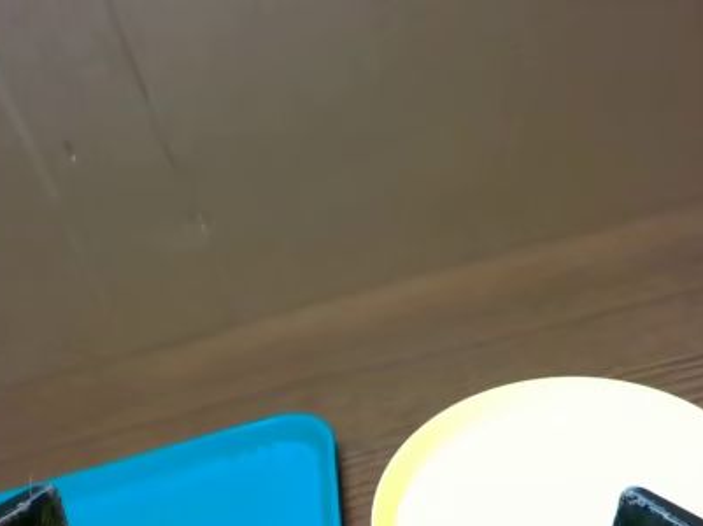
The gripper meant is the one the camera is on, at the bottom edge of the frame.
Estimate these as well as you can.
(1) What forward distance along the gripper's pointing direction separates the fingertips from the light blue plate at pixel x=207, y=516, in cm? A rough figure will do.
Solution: Close to 21 centimeters.
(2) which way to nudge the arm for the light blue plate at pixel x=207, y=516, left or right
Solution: Pretty sure it's left.
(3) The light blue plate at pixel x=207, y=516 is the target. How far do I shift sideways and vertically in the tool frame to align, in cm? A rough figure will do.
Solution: You'd move 9 centimeters to the left and 21 centimeters down.
